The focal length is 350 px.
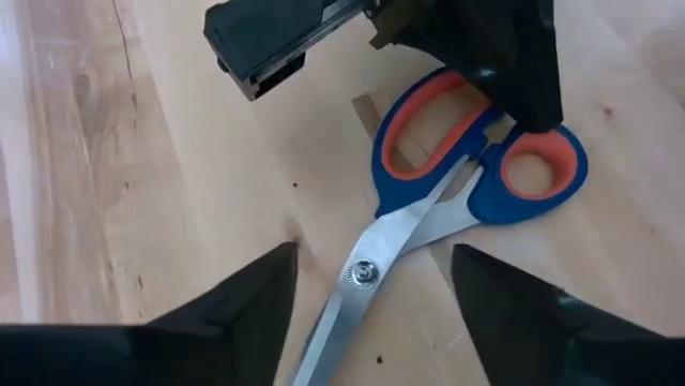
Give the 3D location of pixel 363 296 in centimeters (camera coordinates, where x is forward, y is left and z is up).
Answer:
(13.8, -1.0, -4.1)

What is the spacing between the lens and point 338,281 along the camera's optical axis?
142 millimetres

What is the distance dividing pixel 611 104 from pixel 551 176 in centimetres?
4.8

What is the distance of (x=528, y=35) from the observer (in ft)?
0.397

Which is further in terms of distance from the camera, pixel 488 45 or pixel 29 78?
pixel 29 78

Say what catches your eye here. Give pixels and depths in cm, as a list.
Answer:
- scissors (411, 222): 14.4 cm

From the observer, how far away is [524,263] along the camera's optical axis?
0.456 ft

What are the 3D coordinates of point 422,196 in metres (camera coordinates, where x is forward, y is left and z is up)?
(0.147, -0.035, -0.001)

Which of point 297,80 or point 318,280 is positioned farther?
point 297,80

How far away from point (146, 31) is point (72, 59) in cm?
4.6

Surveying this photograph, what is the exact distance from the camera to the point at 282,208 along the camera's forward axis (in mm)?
157

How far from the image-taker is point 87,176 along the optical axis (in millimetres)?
172

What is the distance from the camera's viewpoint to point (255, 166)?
165 mm

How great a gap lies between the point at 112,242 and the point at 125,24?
132 mm

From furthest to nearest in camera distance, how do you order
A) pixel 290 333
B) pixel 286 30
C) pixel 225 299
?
1. pixel 290 333
2. pixel 286 30
3. pixel 225 299

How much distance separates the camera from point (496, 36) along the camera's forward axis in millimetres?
122

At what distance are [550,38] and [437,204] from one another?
75 millimetres

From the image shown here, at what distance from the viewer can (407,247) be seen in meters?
0.144
